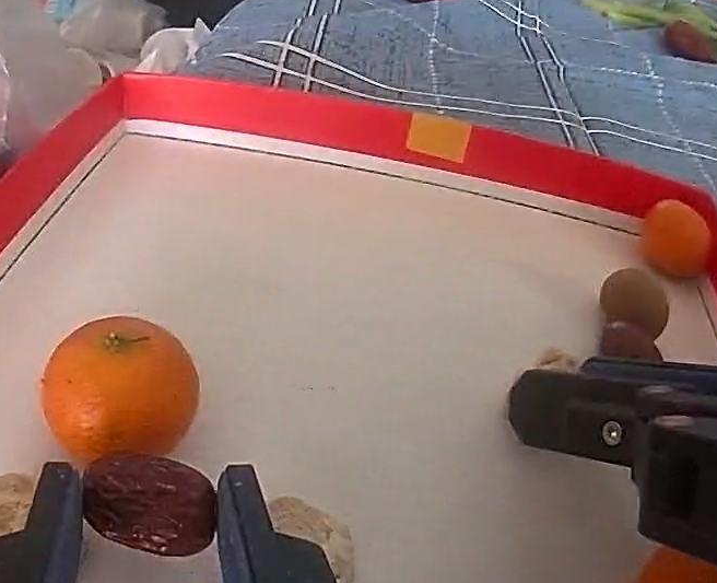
Let me know the depth of the surface at column 355, row 82. In millimeters, please. A rough figure will do.
Answer:
342
Tell me the distance from the viewpoint to the surface at column 275, row 415. In millimeters, please. A rough figure will do.
Answer:
165
Roughly how far is the surface at column 560, row 302 from the surface at column 275, row 415 in the actual scene in millimeters? A rough figure will do.
Answer:
110
